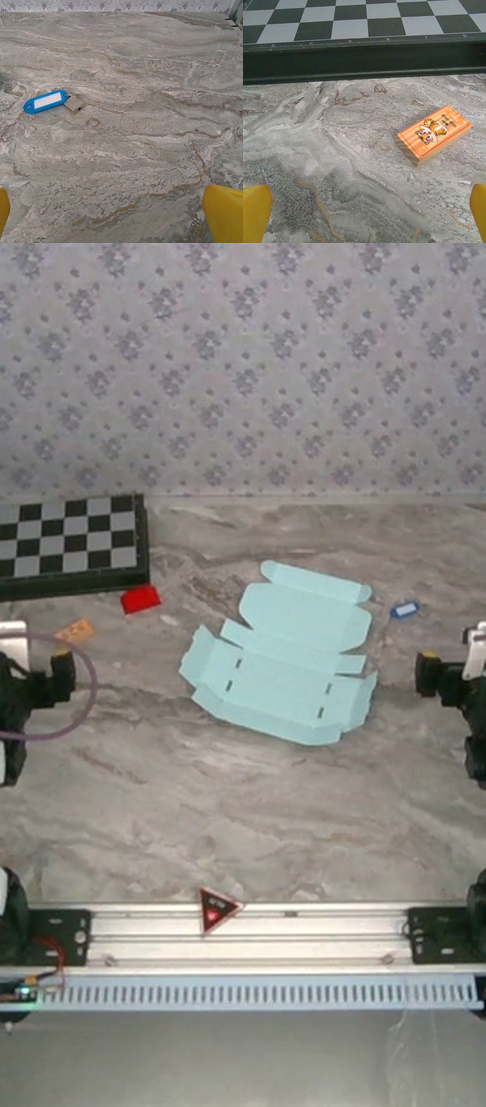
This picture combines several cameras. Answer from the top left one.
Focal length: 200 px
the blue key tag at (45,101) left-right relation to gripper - left
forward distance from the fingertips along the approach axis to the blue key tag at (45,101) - 13.0 centimetres
